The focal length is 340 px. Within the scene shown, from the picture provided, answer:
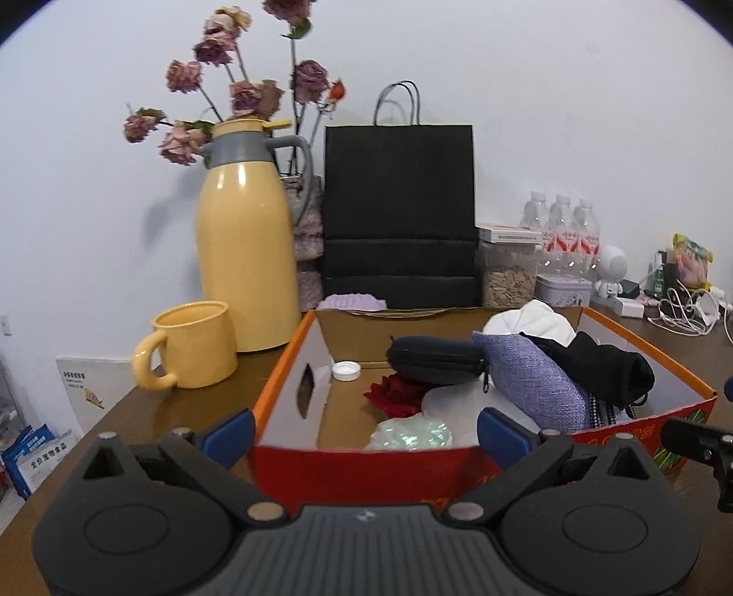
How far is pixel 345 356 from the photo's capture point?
0.382 m

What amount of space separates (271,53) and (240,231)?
480mm

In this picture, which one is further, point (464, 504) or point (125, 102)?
point (125, 102)

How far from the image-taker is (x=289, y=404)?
8.83 inches

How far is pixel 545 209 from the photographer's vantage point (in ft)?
1.946

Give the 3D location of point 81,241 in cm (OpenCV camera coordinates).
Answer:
(-78.3, -24.6, 66.3)

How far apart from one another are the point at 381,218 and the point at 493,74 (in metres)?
0.424

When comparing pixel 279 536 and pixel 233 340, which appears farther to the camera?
pixel 233 340

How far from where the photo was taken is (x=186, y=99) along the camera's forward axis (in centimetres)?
55.1

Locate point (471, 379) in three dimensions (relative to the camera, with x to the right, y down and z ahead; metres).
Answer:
(0.074, 0.034, 0.233)

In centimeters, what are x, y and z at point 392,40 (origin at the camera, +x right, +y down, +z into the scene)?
(5.2, -59.6, 50.7)

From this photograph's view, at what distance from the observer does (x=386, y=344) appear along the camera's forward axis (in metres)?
0.377

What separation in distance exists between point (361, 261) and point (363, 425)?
346 millimetres

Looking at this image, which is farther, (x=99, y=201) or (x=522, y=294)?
(x=99, y=201)

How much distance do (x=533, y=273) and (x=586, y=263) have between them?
184mm

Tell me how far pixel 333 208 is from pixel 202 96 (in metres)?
0.435

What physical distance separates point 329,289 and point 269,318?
0.174 metres

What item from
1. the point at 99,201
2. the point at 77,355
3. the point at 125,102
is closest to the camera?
the point at 125,102

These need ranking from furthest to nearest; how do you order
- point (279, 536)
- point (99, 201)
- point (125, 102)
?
point (99, 201)
point (125, 102)
point (279, 536)

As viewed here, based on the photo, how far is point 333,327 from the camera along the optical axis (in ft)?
1.216

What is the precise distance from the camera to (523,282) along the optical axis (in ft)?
1.833

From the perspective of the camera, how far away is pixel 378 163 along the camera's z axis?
51.5 cm

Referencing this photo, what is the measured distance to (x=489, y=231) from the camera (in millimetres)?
494
